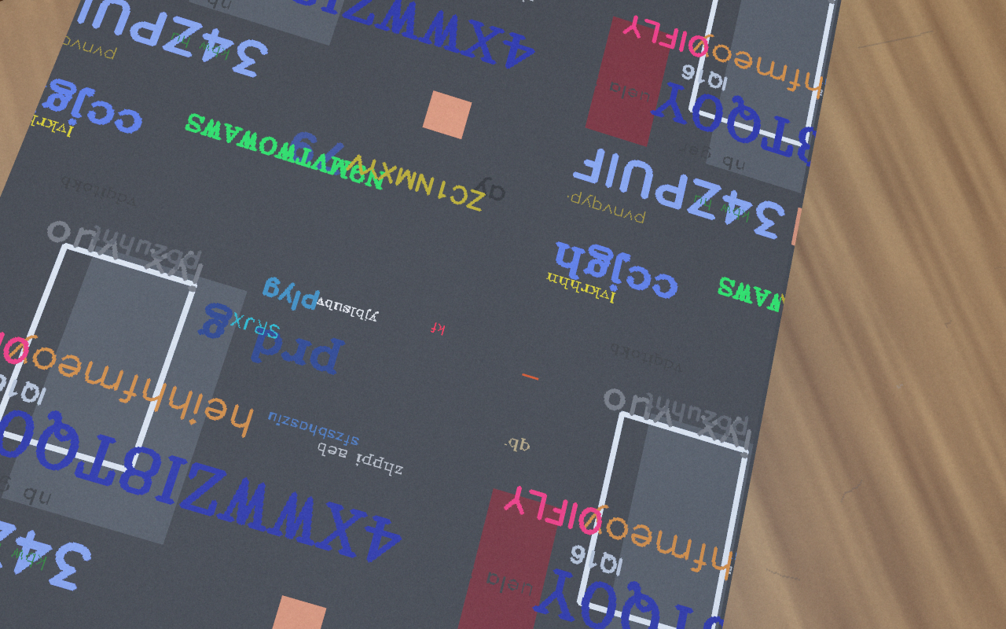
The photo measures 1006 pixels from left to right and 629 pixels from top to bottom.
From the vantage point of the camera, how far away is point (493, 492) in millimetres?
348

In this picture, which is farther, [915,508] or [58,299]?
[915,508]

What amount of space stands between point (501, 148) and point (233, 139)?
5.2 centimetres

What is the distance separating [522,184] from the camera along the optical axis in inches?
14.77

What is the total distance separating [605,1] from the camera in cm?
39.7

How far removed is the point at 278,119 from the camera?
1.216 ft

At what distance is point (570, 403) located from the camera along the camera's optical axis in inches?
14.10

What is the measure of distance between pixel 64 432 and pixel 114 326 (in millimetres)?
22

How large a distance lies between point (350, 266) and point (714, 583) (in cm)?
8.8

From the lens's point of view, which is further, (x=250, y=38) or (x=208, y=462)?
(x=250, y=38)

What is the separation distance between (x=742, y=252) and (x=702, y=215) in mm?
11

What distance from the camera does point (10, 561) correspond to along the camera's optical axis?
32.6cm

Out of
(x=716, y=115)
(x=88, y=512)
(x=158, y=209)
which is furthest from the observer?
(x=716, y=115)

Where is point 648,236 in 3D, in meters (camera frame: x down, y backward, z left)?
(-0.015, -0.376, -0.028)

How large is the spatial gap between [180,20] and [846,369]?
0.15m

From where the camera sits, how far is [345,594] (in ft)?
1.10

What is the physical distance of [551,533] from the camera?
347 millimetres

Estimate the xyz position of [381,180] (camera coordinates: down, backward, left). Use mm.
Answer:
(-25, -369, 23)

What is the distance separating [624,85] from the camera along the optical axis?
0.39 m

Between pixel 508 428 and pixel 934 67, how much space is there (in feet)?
0.49

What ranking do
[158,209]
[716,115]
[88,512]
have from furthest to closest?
[716,115] → [158,209] → [88,512]

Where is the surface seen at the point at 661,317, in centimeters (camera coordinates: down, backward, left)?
(0.1, -36.9, -3.0)
